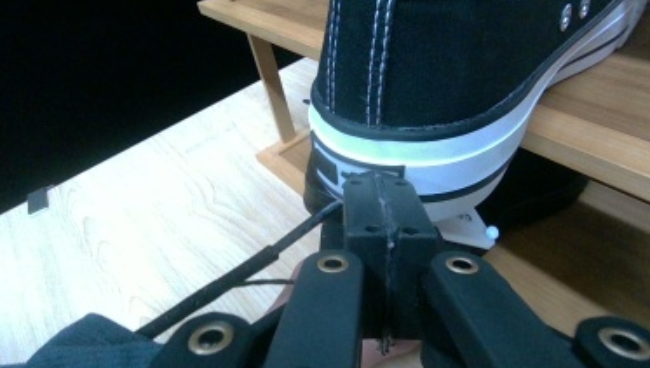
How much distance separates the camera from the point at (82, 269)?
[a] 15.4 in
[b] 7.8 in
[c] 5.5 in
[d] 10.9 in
[a] 15.4 in
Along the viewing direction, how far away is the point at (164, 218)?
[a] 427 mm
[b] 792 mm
[a] 427 mm
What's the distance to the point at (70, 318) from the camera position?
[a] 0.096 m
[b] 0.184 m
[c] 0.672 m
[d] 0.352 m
[d] 0.352 m
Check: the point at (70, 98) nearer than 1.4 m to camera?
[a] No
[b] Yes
[b] Yes
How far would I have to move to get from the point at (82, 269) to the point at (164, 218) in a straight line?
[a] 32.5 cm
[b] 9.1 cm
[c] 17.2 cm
[b] 9.1 cm
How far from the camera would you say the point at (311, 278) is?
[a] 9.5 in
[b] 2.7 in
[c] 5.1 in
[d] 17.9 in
[b] 2.7 in
